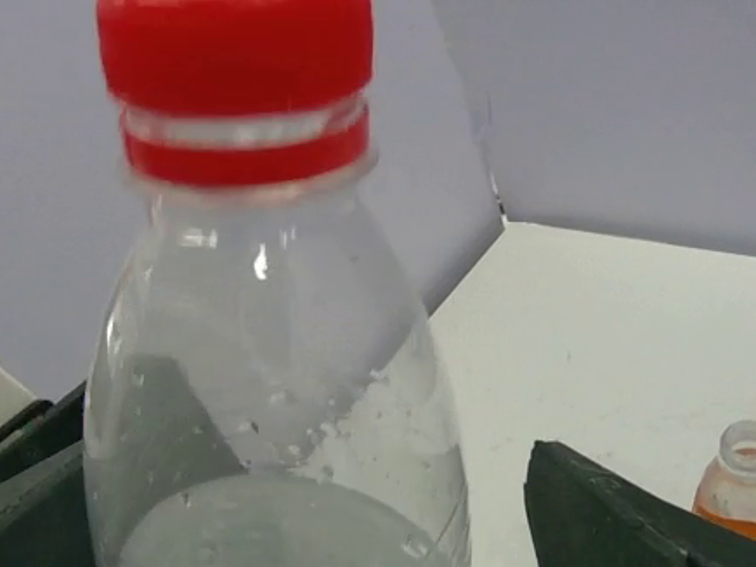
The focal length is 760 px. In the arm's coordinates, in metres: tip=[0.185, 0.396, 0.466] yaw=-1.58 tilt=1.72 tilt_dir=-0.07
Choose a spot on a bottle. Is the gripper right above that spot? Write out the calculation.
Bottle: pixel (278, 507)
Where the gripper would land: below the picture
Offset right in the picture ≈ 0.007 m
Offset up in the picture ≈ -0.037 m (as if seen from straight overhead; perspective puts the point's pixel above the landing spot)
Picture right, in the arm's axes = (cos(yaw), sin(yaw)) = (cos(-1.58), sin(-1.58)) = (-0.009, -1.000)
Picture up, in the arm's axes = (-sin(yaw), cos(yaw)) = (1.000, -0.009)
Move = offset right × picture right + offset up × picture up = 0.007 × (-0.009, -1.000) + (-0.037) × (1.000, -0.009) = (-0.037, -0.007) m
Target = tip + move = (0.185, 0.396) + (-0.037, -0.007) = (0.148, 0.389) m
Distance to move = √((-0.037)² + (-0.007)²) = 0.038 m
Lined up (within 0.02 m)? 0.038 ≥ 0.02, so no
